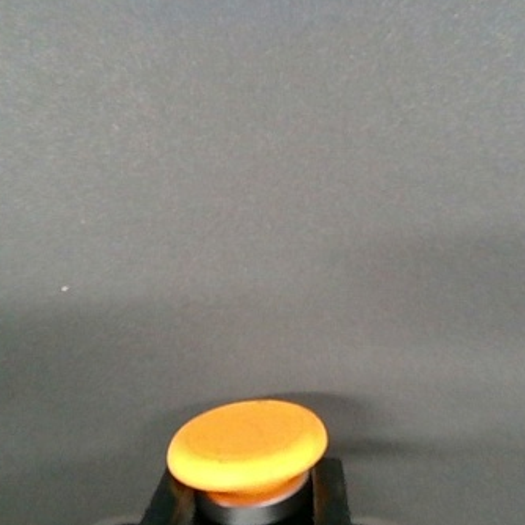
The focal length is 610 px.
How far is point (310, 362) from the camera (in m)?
0.174
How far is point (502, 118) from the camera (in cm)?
16.0
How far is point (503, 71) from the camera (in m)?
0.158
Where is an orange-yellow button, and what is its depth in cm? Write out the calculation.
Position in the image: (252, 445)
Endpoints: (170, 446), (326, 446)
Span in pixels = 326 − 170 = 156 px
Real span ≈ 3.8 cm
Depth = focal length × real span ÷ span in pixels = 610 × 3.8 ÷ 156 = 14.9 cm
